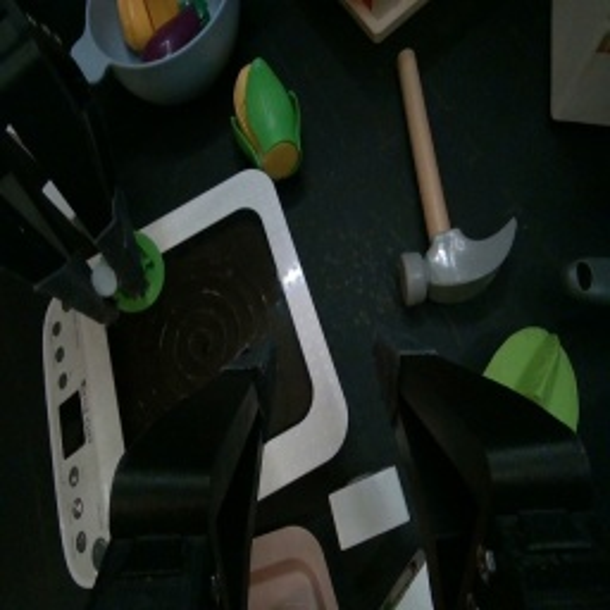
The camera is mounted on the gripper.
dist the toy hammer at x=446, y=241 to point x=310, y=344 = 10.3 centimetres
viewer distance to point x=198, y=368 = 24.4 centimetres
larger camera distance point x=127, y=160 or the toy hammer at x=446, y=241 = point x=127, y=160
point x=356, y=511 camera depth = 22.1 centimetres
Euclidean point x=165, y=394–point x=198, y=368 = 2.7 centimetres
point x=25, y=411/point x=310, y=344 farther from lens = point x=25, y=411
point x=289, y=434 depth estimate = 23.4 centimetres
